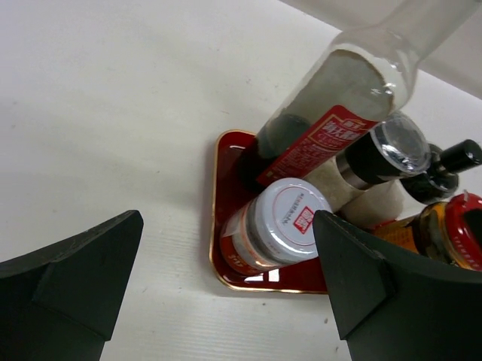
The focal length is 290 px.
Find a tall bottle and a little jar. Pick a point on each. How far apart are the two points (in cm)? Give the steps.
Tall bottle: at (362, 80), depth ≈ 17.8 cm
Little jar: at (268, 236), depth ≈ 20.1 cm
Gap in the image plane ≈ 11.3 cm
Depth gap = 20.1 - 17.8 = 2.3 cm
Straight-line distance = √(gap in the image plane² + depth gap²) = √(11.3² + 2.3²) = 11.5 cm
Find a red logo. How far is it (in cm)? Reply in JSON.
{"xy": [303, 221], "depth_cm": 21.2}
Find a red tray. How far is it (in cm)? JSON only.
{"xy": [303, 277], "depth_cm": 30.1}
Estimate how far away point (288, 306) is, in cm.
28.6
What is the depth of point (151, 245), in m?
0.26
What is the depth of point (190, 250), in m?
0.27
